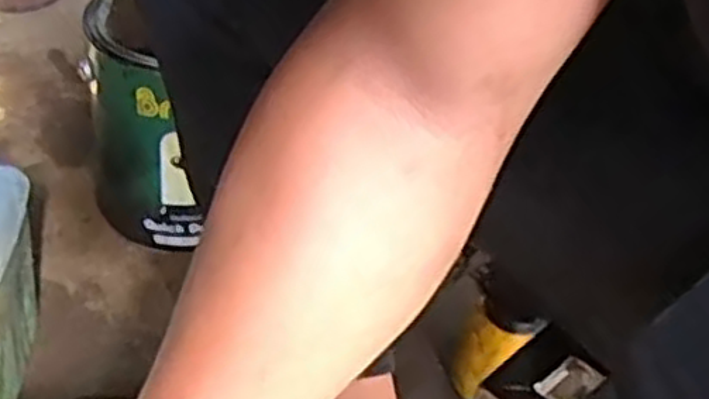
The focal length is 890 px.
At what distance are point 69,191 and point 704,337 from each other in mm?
688

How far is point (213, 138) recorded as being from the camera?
0.516 m

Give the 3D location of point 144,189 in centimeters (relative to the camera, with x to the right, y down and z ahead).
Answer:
(-18.6, -0.8, 77.6)

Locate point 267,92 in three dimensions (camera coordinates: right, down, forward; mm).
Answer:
(-32, -39, 321)

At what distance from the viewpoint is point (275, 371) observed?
1.046ft

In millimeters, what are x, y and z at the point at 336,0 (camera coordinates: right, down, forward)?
(-7, -70, 314)

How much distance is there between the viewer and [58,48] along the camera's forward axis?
1.074 metres

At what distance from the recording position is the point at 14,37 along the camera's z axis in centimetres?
110.2

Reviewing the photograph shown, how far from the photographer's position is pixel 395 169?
1.013 ft

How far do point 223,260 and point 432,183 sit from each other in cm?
7.7

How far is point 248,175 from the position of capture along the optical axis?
1.039 ft

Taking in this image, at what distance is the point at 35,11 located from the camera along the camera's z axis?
115.9 centimetres

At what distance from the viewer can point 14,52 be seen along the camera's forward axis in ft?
3.512

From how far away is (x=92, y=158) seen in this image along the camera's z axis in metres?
0.902
